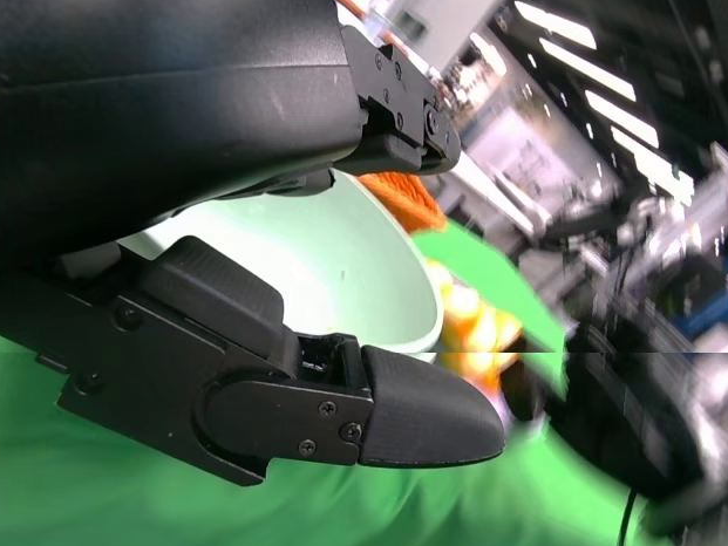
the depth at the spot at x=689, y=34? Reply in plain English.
That's 13.7 feet.
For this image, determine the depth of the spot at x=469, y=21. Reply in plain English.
Looks like 4.1 feet.
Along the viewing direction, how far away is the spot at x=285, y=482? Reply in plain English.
It's roughly 0.7 feet from the lens.
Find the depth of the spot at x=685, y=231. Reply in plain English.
Somewhere near 7.7 feet.
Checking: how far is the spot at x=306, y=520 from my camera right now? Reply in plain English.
That's 0.7 feet.
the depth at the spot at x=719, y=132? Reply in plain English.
Approximately 15.5 feet.
